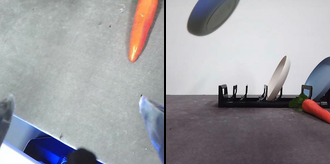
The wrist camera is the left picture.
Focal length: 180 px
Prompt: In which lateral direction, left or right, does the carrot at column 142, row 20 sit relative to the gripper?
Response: Right.

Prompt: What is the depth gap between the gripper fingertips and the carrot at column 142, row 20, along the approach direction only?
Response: Approx. 9.7 inches.

